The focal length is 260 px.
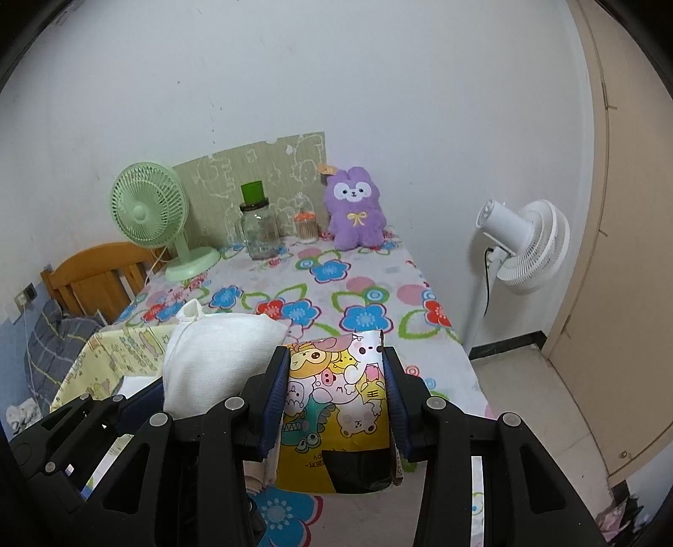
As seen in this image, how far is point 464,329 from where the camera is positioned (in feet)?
3.193

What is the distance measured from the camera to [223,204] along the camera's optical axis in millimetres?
680

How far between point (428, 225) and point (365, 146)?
305 mm

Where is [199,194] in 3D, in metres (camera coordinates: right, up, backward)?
(-0.399, 0.277, -0.655)

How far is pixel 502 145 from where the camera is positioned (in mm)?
591

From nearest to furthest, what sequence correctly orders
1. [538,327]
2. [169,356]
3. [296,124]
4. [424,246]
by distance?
[169,356], [296,124], [424,246], [538,327]

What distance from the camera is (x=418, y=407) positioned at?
75 mm

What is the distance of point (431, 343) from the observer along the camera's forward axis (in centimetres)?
33.5

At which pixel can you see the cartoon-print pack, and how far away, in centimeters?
[336, 395], 9.9 centimeters

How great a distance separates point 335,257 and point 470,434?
1.760 ft

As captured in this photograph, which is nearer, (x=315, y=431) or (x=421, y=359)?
(x=315, y=431)

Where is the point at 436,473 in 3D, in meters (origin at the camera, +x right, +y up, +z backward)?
(0.025, -0.045, -0.048)

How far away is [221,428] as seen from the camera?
0.064 m

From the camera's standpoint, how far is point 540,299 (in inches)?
36.90

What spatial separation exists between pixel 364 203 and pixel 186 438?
1.942ft

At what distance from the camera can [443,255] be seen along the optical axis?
797 millimetres

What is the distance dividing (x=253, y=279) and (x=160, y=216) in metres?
0.264

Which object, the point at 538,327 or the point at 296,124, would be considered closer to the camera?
the point at 296,124
